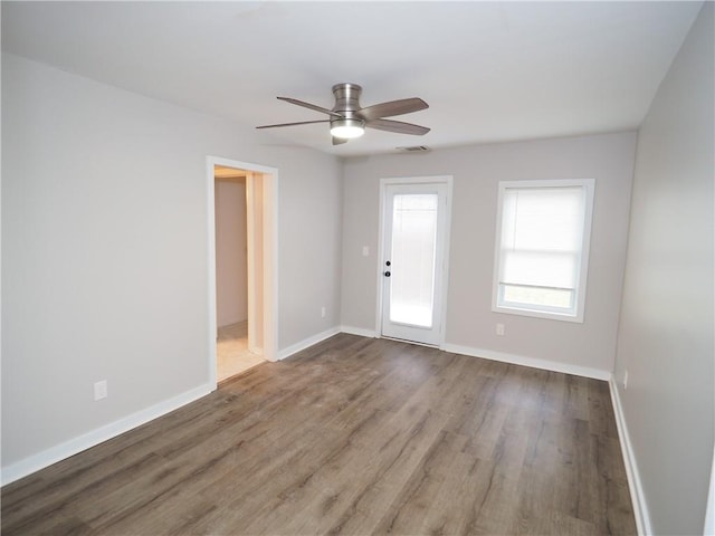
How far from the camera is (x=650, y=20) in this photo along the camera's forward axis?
5.55 feet

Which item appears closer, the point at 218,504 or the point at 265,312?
the point at 218,504

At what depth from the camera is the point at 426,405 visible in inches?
132

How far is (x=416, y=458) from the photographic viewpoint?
2.60 meters

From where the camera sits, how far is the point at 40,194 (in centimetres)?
229

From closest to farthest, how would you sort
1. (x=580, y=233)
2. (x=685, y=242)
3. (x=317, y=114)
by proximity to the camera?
(x=685, y=242), (x=317, y=114), (x=580, y=233)

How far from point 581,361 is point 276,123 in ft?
12.6

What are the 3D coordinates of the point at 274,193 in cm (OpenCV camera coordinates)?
(-88, -78, 406)

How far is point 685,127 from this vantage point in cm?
181

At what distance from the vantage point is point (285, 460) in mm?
2543

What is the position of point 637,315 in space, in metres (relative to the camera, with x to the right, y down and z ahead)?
(1.94, 0.33, 2.68)

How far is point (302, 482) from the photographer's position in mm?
2334

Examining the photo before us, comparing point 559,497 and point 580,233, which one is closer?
point 559,497

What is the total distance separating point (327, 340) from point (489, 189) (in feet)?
8.99

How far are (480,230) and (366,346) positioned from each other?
77.8 inches

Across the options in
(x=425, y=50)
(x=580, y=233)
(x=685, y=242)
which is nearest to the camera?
(x=685, y=242)

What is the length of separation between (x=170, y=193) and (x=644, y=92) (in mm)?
3457

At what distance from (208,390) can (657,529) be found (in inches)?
126

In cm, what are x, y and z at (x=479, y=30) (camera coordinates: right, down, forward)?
(57, -111, 180)

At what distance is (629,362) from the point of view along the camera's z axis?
2863mm

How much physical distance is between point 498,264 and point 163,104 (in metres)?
3.57

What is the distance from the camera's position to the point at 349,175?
5.22 m

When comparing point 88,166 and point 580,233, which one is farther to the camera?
point 580,233
